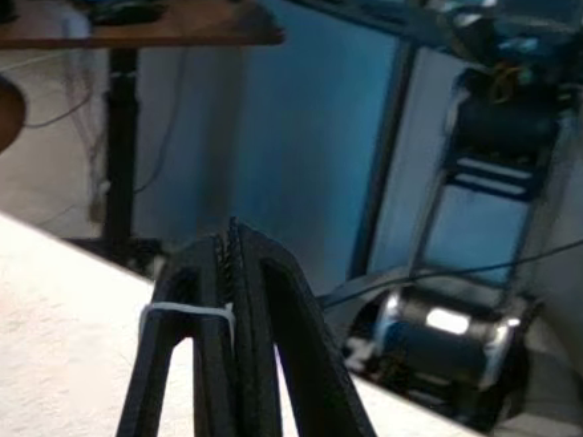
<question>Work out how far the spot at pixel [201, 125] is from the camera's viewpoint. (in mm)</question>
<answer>1934</answer>
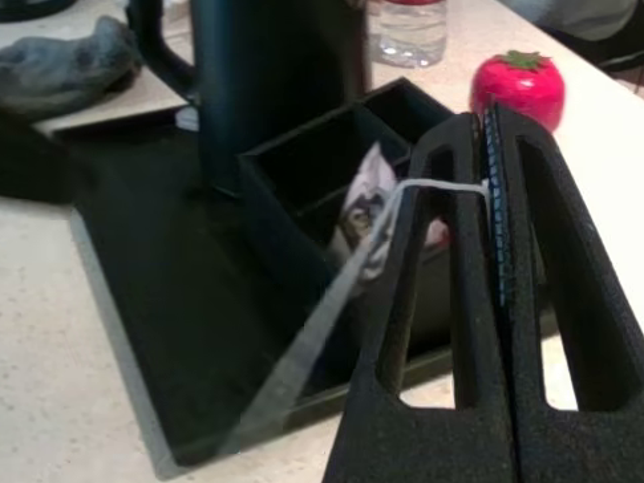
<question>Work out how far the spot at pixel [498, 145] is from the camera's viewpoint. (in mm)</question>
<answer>110</answer>
